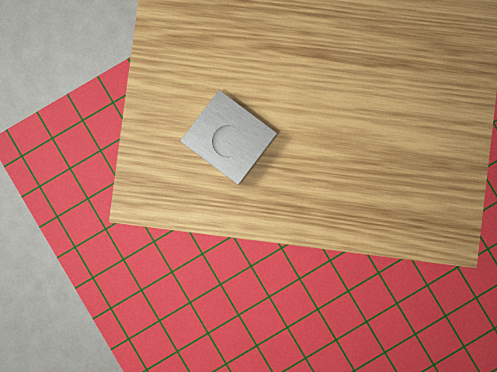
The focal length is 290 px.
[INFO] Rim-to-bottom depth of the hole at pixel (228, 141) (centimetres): 0.3 cm
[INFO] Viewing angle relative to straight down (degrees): 1°
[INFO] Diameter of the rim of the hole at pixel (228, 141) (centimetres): 3.7 cm
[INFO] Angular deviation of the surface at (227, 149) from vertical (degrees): 90°
